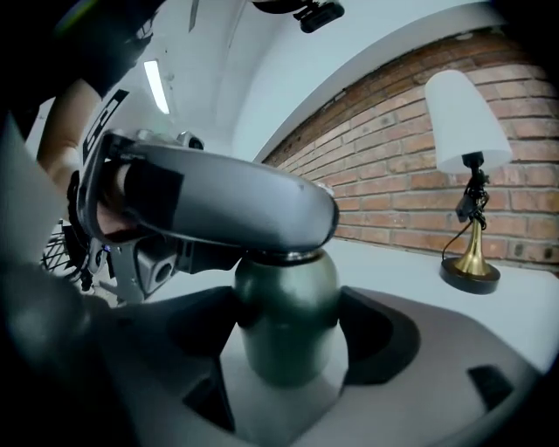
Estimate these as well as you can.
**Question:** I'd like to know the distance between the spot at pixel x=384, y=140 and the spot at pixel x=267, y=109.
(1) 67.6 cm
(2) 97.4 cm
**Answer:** (2)

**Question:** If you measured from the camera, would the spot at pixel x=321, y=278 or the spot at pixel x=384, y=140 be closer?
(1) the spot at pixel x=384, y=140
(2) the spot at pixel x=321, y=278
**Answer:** (2)

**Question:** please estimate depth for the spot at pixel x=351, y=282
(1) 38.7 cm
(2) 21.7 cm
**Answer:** (2)

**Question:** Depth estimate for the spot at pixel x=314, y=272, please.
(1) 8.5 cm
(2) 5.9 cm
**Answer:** (1)

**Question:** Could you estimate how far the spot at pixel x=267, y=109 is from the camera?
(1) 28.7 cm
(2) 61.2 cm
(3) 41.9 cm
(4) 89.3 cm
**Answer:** (4)

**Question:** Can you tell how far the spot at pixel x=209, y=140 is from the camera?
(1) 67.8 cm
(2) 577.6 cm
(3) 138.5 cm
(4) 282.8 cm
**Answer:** (4)

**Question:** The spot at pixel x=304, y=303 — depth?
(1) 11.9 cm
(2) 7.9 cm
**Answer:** (2)

